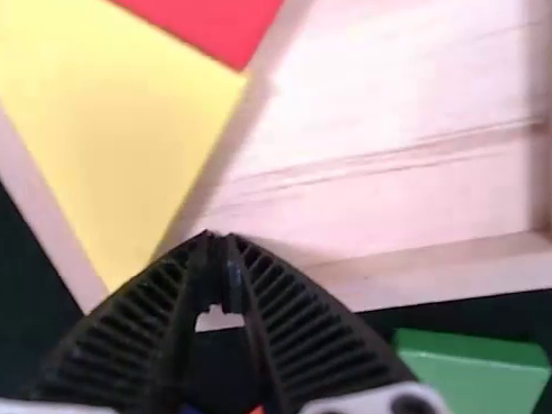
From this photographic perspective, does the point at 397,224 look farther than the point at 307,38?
Yes

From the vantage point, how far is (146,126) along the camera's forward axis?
0.107m

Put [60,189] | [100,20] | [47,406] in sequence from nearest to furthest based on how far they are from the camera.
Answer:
[47,406], [100,20], [60,189]

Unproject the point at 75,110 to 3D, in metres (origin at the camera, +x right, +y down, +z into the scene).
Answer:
(-0.043, -0.021, 0.107)

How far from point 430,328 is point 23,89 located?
11.1cm

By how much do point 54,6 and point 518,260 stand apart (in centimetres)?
11.3

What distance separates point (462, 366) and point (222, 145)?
0.078 metres

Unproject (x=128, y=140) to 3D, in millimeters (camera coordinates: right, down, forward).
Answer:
(-32, -14, 110)

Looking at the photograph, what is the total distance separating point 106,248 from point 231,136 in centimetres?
4.3

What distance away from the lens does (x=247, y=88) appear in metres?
0.108

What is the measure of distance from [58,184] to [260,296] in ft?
0.178

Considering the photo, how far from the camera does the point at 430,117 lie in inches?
4.25

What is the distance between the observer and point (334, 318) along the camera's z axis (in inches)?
3.89

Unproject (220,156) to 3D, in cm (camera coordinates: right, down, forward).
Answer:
(-1.3, -1.2, 11.7)

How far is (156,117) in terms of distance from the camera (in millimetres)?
106

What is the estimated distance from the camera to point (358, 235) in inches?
4.90

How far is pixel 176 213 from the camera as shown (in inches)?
4.68

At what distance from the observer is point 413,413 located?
80 millimetres

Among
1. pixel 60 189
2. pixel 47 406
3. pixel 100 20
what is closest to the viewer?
pixel 47 406

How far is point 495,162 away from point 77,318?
4.49 inches

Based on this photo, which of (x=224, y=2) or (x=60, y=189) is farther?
(x=60, y=189)

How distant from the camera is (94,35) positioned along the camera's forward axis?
0.321 feet

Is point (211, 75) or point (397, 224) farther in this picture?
point (397, 224)
